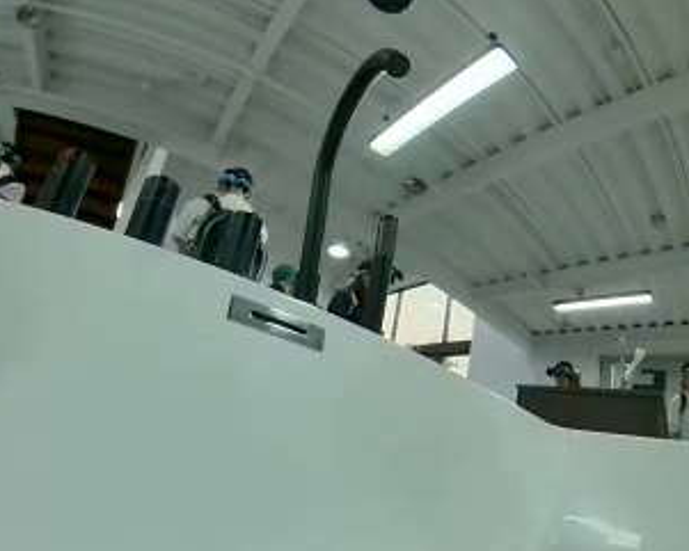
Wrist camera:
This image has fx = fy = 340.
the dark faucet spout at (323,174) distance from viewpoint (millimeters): 493
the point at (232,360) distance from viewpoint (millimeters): 301
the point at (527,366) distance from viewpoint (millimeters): 5667
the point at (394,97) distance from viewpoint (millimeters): 2732
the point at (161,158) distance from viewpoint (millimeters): 3154
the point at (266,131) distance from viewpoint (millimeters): 3172
